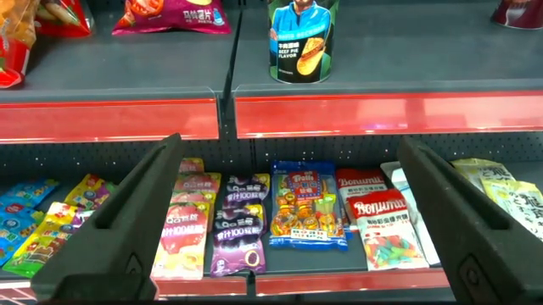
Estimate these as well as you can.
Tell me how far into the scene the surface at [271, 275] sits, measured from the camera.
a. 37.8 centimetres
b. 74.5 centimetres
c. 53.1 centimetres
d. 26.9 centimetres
c. 53.1 centimetres
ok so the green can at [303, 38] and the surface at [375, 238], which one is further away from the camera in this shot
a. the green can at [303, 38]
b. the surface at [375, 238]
b. the surface at [375, 238]
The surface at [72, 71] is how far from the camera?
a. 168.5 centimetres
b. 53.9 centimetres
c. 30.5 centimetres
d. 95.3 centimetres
c. 30.5 centimetres
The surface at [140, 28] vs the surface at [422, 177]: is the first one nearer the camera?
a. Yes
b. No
b. No
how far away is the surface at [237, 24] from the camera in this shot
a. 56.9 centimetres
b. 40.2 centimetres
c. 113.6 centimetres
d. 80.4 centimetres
b. 40.2 centimetres
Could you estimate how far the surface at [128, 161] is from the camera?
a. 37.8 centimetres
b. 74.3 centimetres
b. 74.3 centimetres
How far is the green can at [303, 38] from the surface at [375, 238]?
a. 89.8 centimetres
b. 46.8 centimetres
b. 46.8 centimetres
